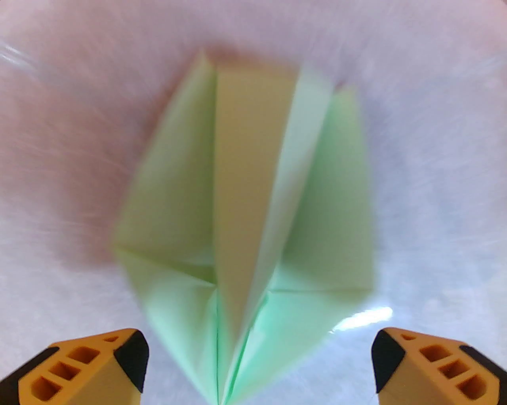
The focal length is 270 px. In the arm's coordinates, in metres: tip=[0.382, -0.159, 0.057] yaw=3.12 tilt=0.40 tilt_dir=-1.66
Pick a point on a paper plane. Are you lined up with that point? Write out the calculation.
Paper plane: at (245, 205)
Spot straight below the gripper: (234, 294)
Gap right in the image ≈ 0.006 m
Gap up in the image ≈ 0.046 m
Image right, in the arm's axes = (cos(yaw), sin(yaw)) = (cos(3.12), sin(3.12)) = (-1.000, 0.022)
Image up, in the arm's axes = (-sin(yaw), cos(yaw)) = (-0.022, -1.000)
Move = gap right × image right + gap up × image up = 0.006 × (-1.000, 0.022) + 0.046 × (-0.022, -1.000) = (-0.007, -0.046) m
Target = tip + move = (0.382, -0.159) + (-0.007, -0.046) = (0.375, -0.205) m
Distance to move = √((-0.007)² + (-0.046)²) = 0.047 m
Lined up (within 0.02 m)? 0.047 ≥ 0.02, so no
